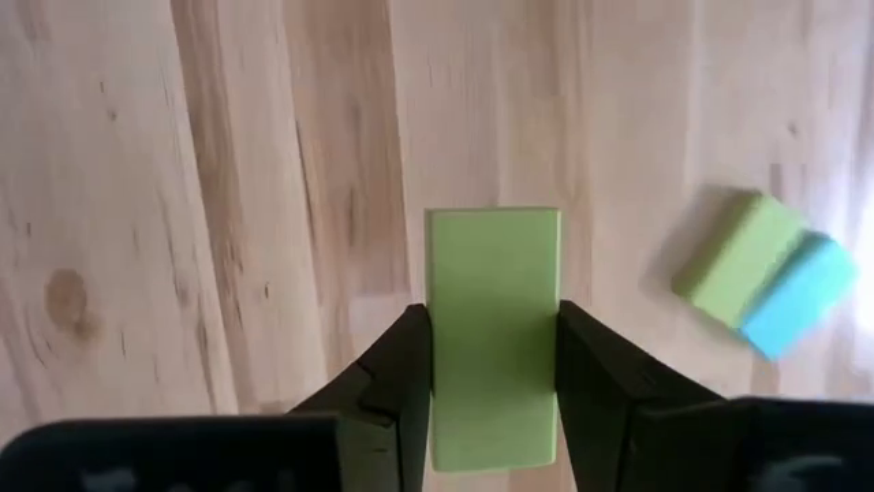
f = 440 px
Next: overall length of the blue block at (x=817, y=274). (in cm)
6.2
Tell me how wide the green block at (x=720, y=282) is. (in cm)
3.4
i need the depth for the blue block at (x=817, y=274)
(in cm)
21.2
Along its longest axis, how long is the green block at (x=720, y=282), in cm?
6.0
